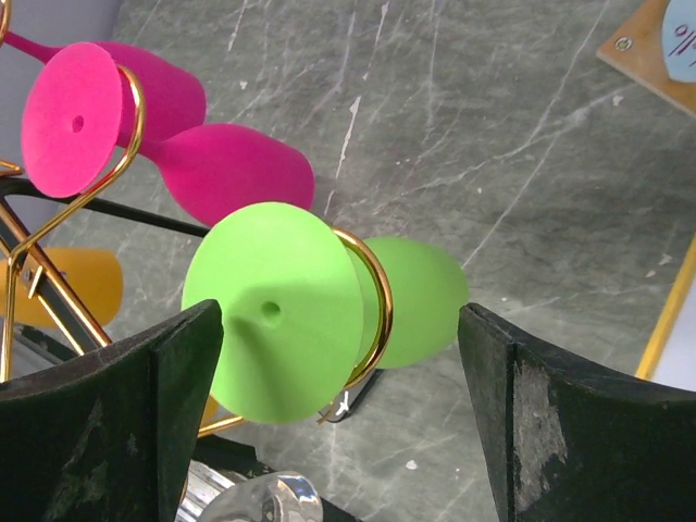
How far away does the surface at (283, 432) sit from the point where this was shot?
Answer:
470 mm from the camera.
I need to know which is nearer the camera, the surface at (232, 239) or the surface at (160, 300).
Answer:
Looks like the surface at (232, 239).
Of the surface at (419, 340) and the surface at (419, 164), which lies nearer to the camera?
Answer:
Looks like the surface at (419, 340).
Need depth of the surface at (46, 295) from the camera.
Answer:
I'd estimate 228 mm.
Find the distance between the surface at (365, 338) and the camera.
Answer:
That's 141 mm.
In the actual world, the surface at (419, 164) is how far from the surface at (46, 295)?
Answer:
I get 343 mm.
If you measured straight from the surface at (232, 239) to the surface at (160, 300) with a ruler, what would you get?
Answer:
About 482 mm.
